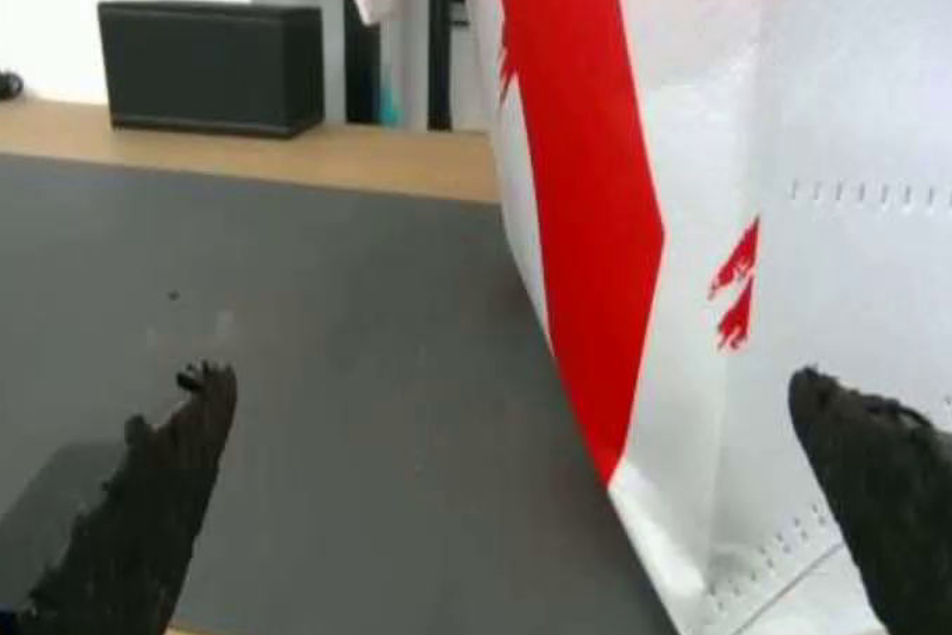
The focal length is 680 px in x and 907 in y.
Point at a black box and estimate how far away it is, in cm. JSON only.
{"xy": [192, 66], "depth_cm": 70.8}
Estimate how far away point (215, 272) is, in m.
0.421
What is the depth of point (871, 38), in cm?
15.9
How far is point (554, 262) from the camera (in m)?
0.222
